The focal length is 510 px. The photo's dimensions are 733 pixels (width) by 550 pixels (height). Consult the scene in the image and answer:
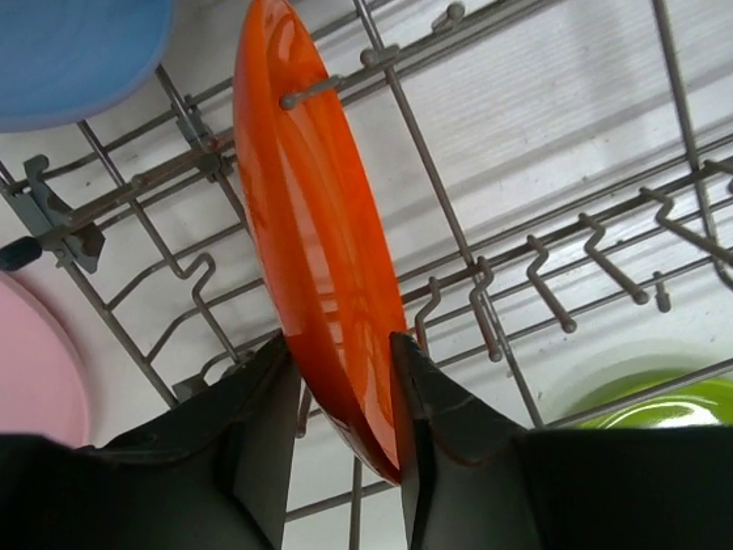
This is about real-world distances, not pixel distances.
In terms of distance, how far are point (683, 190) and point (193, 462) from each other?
0.289m

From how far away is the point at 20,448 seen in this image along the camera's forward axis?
3.8 cm

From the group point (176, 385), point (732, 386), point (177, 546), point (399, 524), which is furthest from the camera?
point (399, 524)

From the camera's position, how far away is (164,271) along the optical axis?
29.4 centimetres

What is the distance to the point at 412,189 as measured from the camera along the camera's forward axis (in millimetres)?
270

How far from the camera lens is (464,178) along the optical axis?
26.8 centimetres

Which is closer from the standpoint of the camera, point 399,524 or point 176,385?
point 176,385

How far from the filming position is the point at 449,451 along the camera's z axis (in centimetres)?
6.3

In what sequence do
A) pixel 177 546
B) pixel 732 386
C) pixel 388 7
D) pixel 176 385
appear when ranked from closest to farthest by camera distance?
pixel 177 546, pixel 388 7, pixel 176 385, pixel 732 386

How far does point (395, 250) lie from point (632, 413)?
18.2 cm

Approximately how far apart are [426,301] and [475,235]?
4.7cm

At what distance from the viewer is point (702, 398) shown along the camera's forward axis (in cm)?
30.9

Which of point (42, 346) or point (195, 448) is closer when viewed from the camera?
point (195, 448)

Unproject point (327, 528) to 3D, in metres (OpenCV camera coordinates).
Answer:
(-0.029, 0.188, 0.374)

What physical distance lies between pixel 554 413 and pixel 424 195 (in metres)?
0.169

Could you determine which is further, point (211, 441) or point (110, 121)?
point (110, 121)

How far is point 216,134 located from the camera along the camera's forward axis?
0.826 ft

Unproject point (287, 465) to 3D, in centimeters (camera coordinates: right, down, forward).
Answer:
(-2.1, 5.0, 13.4)

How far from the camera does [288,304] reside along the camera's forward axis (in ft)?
0.410

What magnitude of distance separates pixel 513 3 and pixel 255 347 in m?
0.229

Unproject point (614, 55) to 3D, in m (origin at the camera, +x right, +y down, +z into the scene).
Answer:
(0.118, -0.104, 0.244)

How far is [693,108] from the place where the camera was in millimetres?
253

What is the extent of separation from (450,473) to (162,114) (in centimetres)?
24.2
